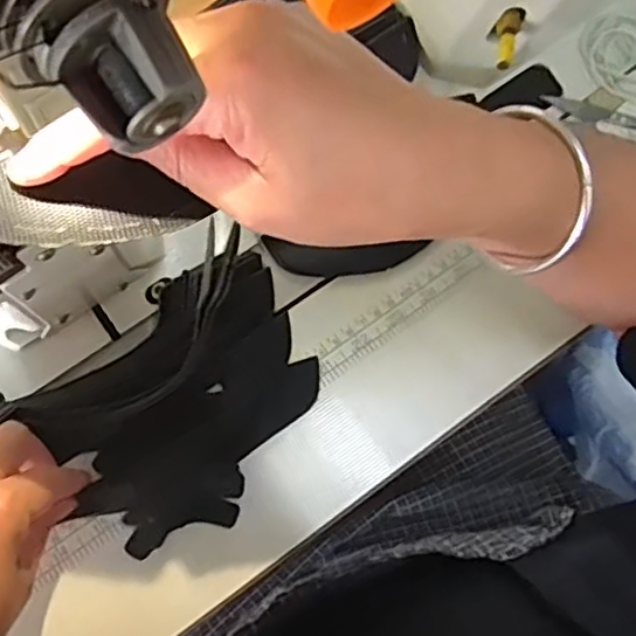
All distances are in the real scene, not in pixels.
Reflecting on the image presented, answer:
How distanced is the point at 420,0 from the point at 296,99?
10.05 inches

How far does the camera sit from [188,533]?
1.270ft

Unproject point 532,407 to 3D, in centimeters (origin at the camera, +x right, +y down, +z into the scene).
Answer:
(17.5, 7.3, 61.5)

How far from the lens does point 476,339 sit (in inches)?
16.81

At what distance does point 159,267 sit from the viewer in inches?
15.98

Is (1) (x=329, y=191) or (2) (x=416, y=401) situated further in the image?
(2) (x=416, y=401)

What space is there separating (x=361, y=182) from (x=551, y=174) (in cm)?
8.3

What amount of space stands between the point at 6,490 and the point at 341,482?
0.180 metres

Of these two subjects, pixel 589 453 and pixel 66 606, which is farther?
pixel 589 453

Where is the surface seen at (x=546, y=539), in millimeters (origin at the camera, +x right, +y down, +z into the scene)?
(86, 84, 285)

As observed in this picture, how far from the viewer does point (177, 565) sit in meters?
0.382

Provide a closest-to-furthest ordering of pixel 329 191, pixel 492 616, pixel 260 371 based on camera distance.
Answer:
1. pixel 329 191
2. pixel 492 616
3. pixel 260 371

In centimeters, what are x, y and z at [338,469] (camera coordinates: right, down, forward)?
(1.0, 8.4, 40.6)

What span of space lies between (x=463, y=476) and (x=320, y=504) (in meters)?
0.183

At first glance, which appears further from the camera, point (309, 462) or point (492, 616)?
point (309, 462)

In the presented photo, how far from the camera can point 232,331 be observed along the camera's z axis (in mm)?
414

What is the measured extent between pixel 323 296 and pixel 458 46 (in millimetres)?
164

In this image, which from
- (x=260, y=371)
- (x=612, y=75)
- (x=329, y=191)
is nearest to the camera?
(x=329, y=191)

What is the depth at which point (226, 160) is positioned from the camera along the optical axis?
223mm

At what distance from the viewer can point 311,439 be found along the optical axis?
0.408 meters

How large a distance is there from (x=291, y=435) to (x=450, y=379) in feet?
0.318

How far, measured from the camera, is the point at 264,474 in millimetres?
399

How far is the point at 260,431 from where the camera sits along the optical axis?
0.403 meters
